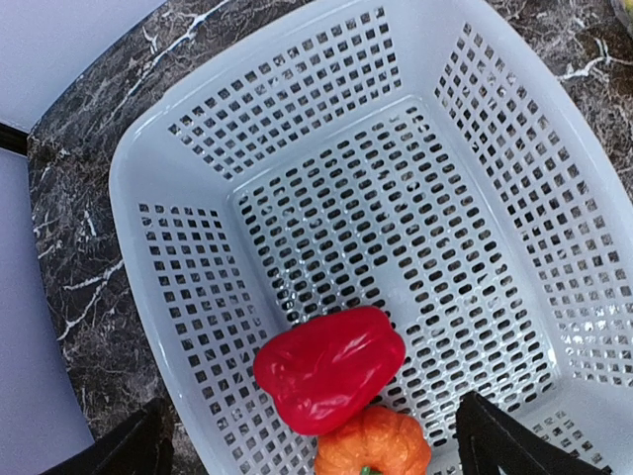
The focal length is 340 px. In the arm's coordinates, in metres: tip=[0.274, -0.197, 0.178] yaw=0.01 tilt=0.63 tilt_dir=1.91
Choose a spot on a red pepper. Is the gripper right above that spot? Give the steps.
Red pepper: pixel (323, 368)
Where the gripper would land: (354, 360)
Offset right in the image ≈ -0.016 m
Offset up in the image ≈ -0.004 m
Image right, in the arm's axes = (cos(yaw), sin(yaw)) = (cos(0.01), sin(0.01)) = (1.000, 0.010)
Image up, in the arm's axes = (-sin(yaw), cos(yaw)) = (-0.010, 1.000)
Move = offset right * image right + offset up * image up = -0.016 * (1.000, 0.010) + (-0.004) * (-0.010, 1.000) = (-0.016, -0.004) m
Goal = tip + move = (0.274, -0.197) + (-0.016, -0.004) = (0.258, -0.201) m
Length of the move = sqrt((-0.016)^2 + (-0.004)^2) = 0.016 m
Lined up (within 0.02 m)? 0.016 < 0.02, so yes
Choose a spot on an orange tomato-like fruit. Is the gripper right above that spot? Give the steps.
Orange tomato-like fruit: pixel (383, 440)
Where the gripper would land: (354, 360)
Offset right in the image ≈ 0.017 m
Offset up in the image ≈ -0.054 m
Image right, in the arm's axes = (cos(yaw), sin(yaw)) = (cos(0.01), sin(0.01)) = (1.000, 0.010)
Image up, in the arm's axes = (-sin(yaw), cos(yaw)) = (-0.010, 1.000)
Move = offset right * image right + offset up * image up = 0.017 * (1.000, 0.010) + (-0.054) * (-0.010, 1.000) = (0.018, -0.054) m
Goal = tip + move = (0.274, -0.197) + (0.018, -0.054) = (0.292, -0.251) m
Length of the move = sqrt(0.018^2 + (-0.054)^2) = 0.057 m
Lined up (within 0.02 m)? 0.057 >= 0.02, so no
